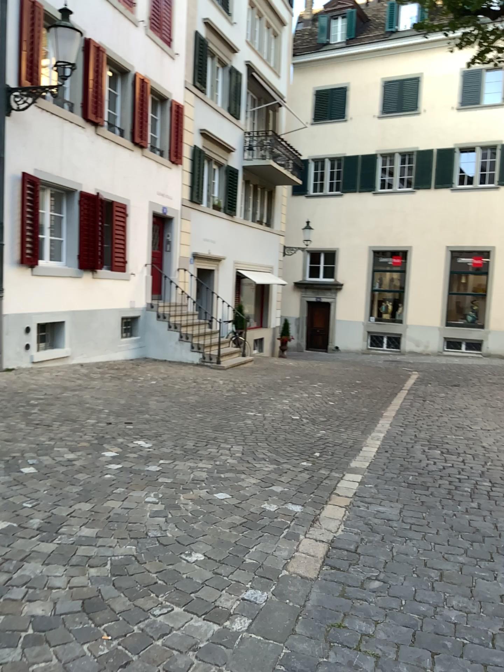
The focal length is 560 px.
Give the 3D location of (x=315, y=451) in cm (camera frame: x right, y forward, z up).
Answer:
(53, 467, -102)

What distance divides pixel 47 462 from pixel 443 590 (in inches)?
105

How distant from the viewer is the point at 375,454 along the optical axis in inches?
184

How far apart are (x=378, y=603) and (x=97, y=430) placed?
3111 millimetres

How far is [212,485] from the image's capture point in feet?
12.0

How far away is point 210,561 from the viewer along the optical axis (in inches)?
103

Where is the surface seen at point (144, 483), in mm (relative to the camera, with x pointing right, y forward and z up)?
(-686, 3619, -994)

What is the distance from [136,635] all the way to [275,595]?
0.62 metres

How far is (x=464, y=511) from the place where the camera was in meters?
3.42

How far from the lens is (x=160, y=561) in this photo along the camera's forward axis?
2564 millimetres

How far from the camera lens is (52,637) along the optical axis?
6.54ft

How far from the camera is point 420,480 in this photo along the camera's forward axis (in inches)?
158

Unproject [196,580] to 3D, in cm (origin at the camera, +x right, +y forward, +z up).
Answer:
(-23, 244, -109)

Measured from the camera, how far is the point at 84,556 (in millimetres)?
2566

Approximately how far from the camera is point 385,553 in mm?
2846
